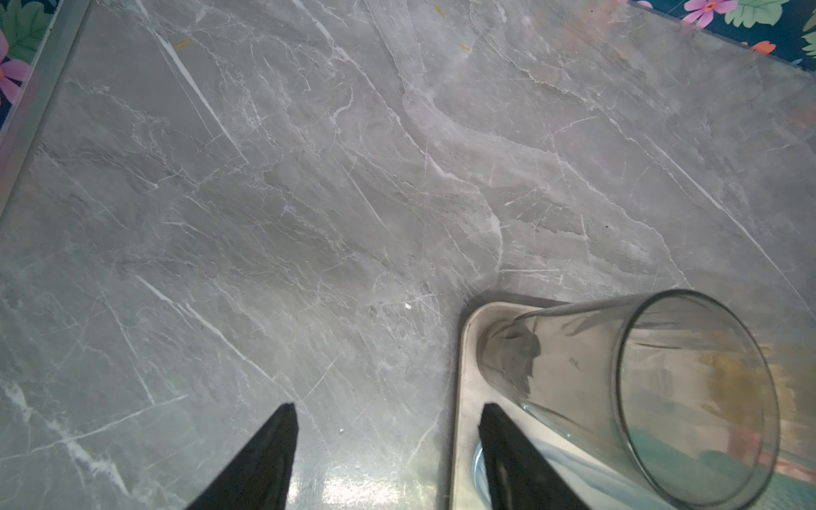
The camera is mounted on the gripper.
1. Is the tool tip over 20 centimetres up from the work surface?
nope
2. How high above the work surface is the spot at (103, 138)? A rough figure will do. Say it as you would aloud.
zero centimetres
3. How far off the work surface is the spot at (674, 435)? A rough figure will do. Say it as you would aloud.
eleven centimetres
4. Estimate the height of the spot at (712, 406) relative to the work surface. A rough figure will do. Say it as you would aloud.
thirteen centimetres
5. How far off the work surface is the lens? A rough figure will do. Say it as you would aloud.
twenty-four centimetres
